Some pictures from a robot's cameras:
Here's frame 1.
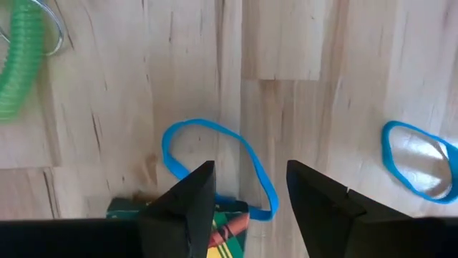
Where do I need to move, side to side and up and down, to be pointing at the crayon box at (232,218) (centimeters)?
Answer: left by 1.1 cm and down by 3.5 cm
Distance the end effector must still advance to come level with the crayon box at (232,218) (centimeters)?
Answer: 0.5 cm
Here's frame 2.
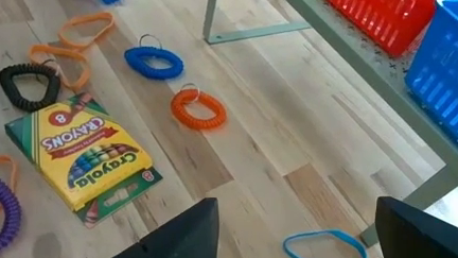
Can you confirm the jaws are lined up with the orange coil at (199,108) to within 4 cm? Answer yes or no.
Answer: no
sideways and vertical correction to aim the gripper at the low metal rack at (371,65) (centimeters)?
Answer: right by 6.3 cm and up by 2.5 cm
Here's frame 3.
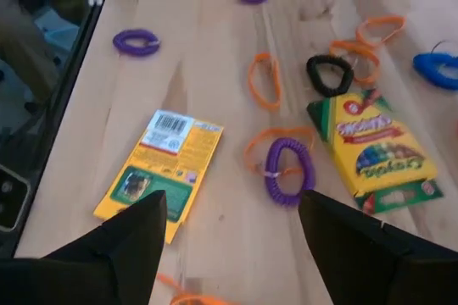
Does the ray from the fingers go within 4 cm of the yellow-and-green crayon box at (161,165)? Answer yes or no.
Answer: no
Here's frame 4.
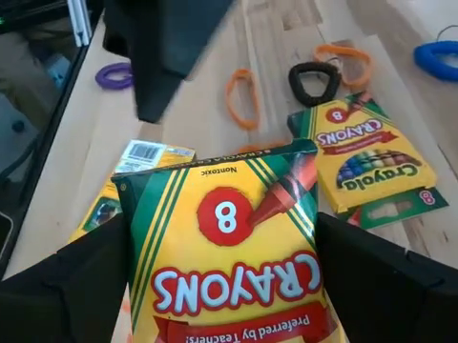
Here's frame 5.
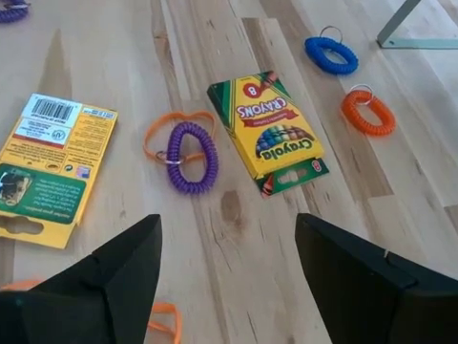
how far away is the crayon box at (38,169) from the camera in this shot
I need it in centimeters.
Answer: 22.0 cm
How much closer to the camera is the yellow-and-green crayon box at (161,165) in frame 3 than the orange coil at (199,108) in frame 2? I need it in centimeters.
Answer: 12.2 cm
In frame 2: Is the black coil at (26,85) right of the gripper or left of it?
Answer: left
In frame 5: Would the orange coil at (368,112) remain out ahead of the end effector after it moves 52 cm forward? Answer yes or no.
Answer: no
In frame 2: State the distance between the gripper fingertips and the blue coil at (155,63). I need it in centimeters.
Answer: 32.9 cm
